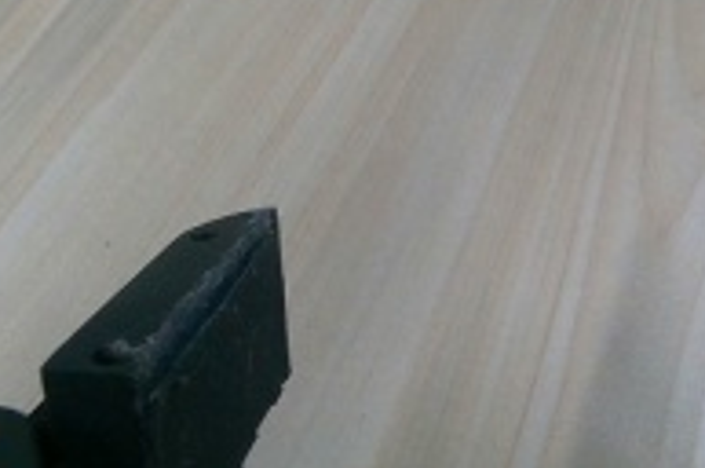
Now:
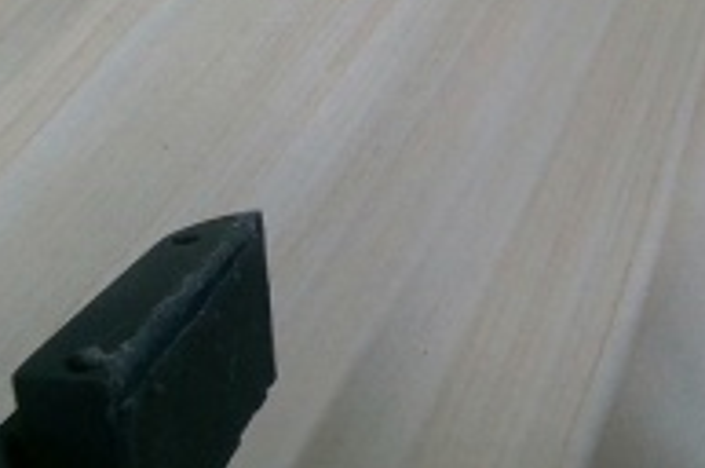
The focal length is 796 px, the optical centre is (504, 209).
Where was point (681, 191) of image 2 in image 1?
[600, 237]
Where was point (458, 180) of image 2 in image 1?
[388, 248]
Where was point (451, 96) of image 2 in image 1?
[377, 168]
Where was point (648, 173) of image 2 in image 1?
[568, 223]
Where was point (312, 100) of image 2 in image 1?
[246, 185]
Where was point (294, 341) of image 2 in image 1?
hidden
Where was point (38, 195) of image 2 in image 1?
out of view
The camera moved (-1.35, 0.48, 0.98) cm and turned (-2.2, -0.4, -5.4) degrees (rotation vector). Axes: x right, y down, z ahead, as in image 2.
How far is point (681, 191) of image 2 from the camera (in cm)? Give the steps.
Match in image 1: (600, 237)
Lens distortion: small
With the camera's turn undone = (600, 237) rotated by (2.2, 0.4, 5.4) degrees = (604, 216)
Shift in x = 604 - 681 = -77 px
Pixels from centre = 604 - 504 = 100 px
Depth = (focal length × move right - pixels from centre × move ahead) / shift = (796 × (-1.35) - 100 × 0.98) / (-77) = (-1074.6 - 98) / (-77) = -1172.6 / (-77) = 15.2 cm
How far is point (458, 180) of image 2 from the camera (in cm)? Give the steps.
Match in image 1: (388, 248)
Lens distortion: small
With the camera's turn undone = (388, 248) rotated by (2.2, 0.4, 5.4) degrees = (392, 207)
Shift in x = 392 - 458 = -66 px
Pixels from centre = 392 - 504 = -112 px
Depth = (focal length × move right - pixels from centre × move ahead) / shift = (796 × (-1.35) - (-112) × 0.98) / (-66) = (-1074.6 - (-109.76)) / (-66) = -964.84 / (-66) = 14.6 cm
